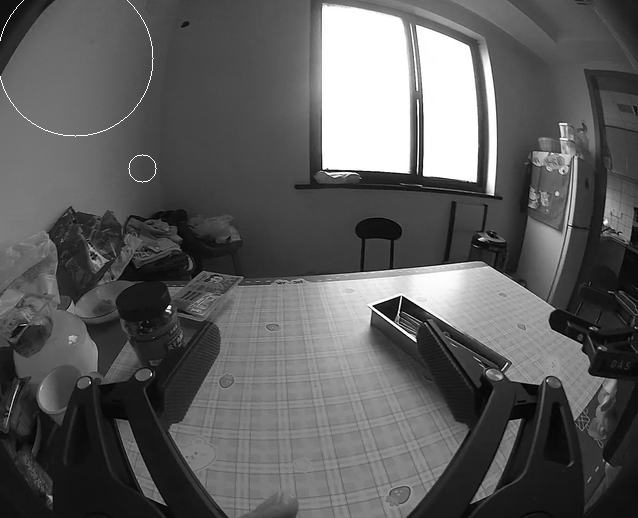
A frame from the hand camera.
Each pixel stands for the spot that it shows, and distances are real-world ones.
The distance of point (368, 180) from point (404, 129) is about 0.46 m.
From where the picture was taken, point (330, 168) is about 1.42 m away.
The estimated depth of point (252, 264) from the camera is 1.38 m.
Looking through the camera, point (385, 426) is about 0.26 m away.
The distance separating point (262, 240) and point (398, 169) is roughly 0.98 m.
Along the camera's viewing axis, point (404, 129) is 1.41 m out.
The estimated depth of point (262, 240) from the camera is 1.35 m.
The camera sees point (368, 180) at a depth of 1.44 m.
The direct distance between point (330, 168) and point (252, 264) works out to 0.74 m.
